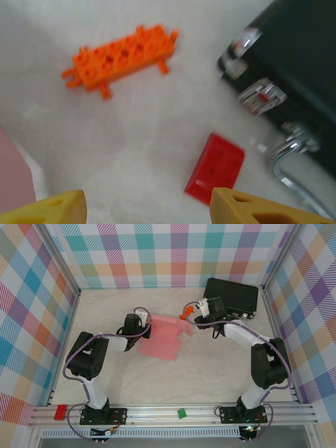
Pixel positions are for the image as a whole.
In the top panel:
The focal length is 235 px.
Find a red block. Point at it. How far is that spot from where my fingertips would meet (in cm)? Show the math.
Where the fingertips would meet: pixel (148, 202), depth ~ 9.3 cm
Red block: pixel (214, 169), depth ~ 19.7 cm
Forward = object depth - fingertip depth = 19.7 - 9.3 = 10.4 cm
Right of the fingertips ~ 5.8 cm
Down from the fingertips ~ 1.1 cm
Distance = sqrt(forward**2 + right**2 + down**2) = sqrt(10.4**2 + 5.8**2 + 1.1**2) = 12.0 cm
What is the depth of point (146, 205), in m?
0.200
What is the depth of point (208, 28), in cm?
26.6
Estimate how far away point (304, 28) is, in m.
0.195
